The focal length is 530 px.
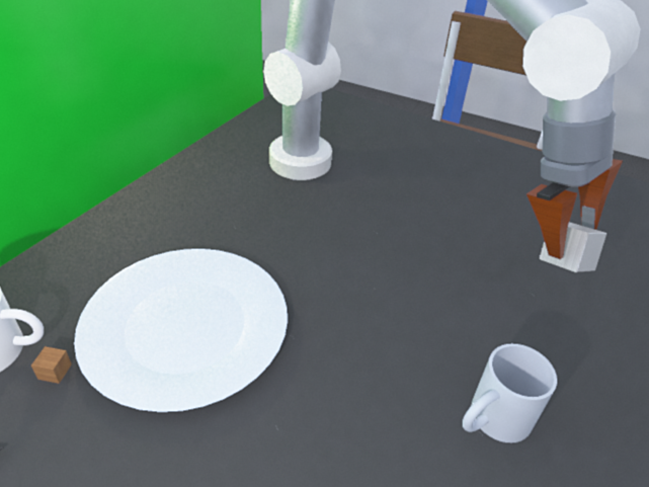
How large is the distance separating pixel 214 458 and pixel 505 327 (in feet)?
1.278

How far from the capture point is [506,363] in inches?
23.03

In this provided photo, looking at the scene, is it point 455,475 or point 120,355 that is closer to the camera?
point 455,475

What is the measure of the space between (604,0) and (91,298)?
26.66 inches

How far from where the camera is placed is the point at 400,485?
531mm

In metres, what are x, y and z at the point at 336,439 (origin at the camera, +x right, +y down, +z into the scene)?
(0.013, 0.205, 0.563)

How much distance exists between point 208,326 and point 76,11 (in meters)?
0.524

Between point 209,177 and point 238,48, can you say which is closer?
point 209,177

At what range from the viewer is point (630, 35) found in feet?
1.715

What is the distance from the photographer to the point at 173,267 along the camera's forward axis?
0.723m

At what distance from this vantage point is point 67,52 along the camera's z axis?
0.795m

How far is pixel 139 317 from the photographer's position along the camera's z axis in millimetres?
665

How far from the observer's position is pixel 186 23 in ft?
3.249

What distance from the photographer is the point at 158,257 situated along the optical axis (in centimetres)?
73.0

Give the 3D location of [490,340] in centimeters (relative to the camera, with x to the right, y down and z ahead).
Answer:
(20.8, 12.1, 67.1)

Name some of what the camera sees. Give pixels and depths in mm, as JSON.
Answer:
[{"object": "cube", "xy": [578, 249], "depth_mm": 638}, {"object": "plate", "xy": [180, 330], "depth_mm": 653}]

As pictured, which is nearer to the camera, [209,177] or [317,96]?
[317,96]

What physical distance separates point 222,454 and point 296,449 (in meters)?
0.075
